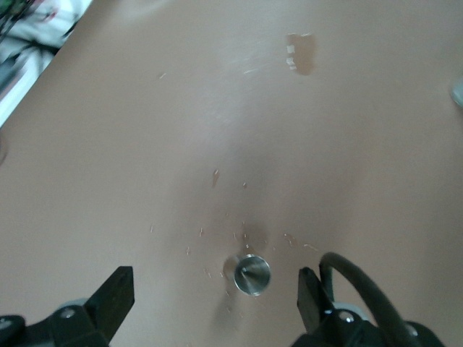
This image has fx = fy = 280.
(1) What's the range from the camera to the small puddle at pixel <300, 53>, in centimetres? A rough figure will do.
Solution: 60 cm
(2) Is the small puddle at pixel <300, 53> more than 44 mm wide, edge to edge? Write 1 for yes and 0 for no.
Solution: 1
